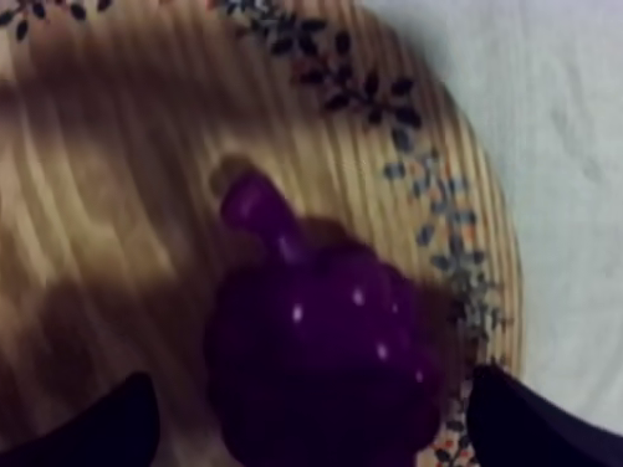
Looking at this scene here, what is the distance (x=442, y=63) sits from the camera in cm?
16.6

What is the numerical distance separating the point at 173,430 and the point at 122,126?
121 millimetres

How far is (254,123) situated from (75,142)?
6.8 cm

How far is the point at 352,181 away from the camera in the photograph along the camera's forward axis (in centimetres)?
16.3

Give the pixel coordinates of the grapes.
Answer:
(316, 349)

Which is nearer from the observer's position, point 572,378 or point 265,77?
point 265,77

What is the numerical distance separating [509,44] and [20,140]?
0.193 metres

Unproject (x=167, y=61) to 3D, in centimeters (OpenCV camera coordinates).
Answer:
(-5.0, -6.0, 15.5)

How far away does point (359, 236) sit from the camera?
0.164 meters

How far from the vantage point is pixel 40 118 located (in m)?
0.158

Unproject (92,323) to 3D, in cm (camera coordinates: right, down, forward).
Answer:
(-8.5, 3.5, 17.1)

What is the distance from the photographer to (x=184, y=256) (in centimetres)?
16.8

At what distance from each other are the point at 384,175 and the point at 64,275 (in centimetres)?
12.5

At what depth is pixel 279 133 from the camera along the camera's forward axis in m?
0.159

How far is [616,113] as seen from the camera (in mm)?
170

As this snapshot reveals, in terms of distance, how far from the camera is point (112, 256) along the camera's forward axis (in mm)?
167

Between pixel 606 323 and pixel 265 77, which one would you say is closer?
pixel 265 77
